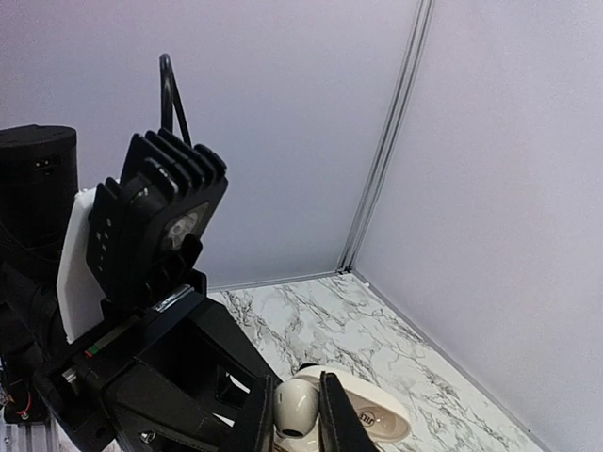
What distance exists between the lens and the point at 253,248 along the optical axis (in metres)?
0.74

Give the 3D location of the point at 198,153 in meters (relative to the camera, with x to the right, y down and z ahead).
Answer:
(-0.026, -0.019, 0.085)

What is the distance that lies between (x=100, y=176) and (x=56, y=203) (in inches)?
16.57

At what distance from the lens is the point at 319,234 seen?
32.92 inches

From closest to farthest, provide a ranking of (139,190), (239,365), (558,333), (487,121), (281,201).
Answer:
(139,190) < (239,365) < (558,333) < (487,121) < (281,201)

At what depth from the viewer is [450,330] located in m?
0.64

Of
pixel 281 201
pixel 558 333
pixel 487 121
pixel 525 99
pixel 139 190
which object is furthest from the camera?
pixel 281 201

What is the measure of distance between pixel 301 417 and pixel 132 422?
64 mm

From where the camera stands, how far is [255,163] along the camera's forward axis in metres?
0.64

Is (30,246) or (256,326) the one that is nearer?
(30,246)

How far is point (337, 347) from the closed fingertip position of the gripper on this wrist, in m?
0.53

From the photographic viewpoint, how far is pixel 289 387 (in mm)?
86

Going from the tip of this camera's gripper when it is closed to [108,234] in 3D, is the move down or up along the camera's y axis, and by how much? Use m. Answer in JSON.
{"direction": "up", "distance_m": 0.049}

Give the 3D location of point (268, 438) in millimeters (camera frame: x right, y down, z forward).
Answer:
(-7, 58, 74)

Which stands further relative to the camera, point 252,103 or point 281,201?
point 281,201

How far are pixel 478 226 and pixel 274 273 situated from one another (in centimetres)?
49.6

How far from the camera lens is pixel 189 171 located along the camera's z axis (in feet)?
0.26

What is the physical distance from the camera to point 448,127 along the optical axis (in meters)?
0.64

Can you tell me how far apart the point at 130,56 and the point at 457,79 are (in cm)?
65.0

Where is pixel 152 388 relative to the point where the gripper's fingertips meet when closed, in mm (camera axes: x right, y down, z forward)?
(-51, 7, 4)

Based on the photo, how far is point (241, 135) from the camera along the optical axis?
1.961 feet

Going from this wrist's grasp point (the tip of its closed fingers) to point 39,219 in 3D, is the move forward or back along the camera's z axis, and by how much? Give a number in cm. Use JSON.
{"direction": "forward", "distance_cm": 3.2}

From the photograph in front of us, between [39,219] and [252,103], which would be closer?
[39,219]

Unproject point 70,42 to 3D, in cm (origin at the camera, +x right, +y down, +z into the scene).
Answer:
(-34.1, -27.7, 36.1)

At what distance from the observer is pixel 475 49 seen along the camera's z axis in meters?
0.56

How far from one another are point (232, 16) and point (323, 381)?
1.873 ft

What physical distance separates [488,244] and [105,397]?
665mm
